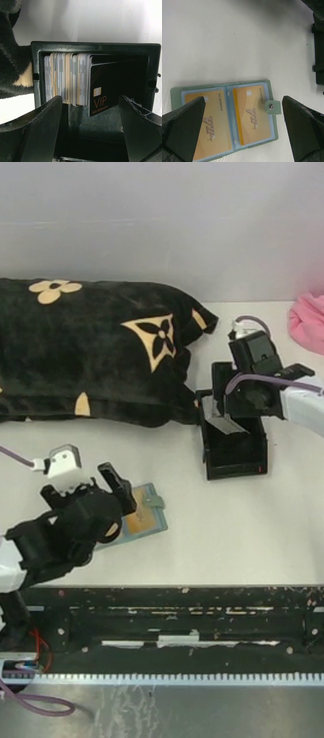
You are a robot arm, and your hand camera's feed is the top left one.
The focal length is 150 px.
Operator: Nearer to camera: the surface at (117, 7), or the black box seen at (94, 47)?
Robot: The black box seen at (94, 47) is nearer.
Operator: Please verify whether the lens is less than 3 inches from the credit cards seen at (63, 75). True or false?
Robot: false
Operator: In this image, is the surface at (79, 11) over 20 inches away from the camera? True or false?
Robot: false
